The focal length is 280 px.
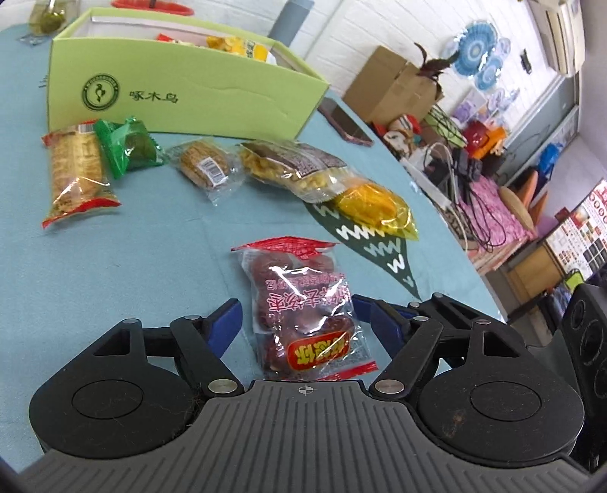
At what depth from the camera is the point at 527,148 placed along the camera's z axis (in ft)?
6.505

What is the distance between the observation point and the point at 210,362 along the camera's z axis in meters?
0.070

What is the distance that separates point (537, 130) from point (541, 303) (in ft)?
4.865

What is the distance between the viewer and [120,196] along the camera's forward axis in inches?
6.80

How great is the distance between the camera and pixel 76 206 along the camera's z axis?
130 millimetres

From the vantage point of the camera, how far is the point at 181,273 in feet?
0.547

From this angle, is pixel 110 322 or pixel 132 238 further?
pixel 132 238

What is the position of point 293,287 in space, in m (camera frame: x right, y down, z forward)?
(-0.009, 0.028, 0.161)

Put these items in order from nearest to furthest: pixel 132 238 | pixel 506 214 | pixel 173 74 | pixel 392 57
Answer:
pixel 132 238 < pixel 173 74 < pixel 392 57 < pixel 506 214

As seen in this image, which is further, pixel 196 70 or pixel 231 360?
pixel 196 70

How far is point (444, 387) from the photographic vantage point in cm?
5.7

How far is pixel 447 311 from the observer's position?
6.98 inches

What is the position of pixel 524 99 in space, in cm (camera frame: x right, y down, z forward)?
(149.0, -95.5, 134.8)

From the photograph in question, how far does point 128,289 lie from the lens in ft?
0.463

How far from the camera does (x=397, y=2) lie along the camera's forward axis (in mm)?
636

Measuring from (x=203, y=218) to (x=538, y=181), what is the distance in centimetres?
327.3

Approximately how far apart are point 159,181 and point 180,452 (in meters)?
0.208

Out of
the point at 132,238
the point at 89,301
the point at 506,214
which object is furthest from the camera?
the point at 506,214

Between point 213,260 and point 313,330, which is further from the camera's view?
point 213,260

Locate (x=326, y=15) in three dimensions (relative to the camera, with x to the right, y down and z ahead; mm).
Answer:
(49, -640, 626)

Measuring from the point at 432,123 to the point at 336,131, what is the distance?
692 millimetres

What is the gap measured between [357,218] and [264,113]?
0.151m

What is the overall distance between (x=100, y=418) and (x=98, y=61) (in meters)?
0.239
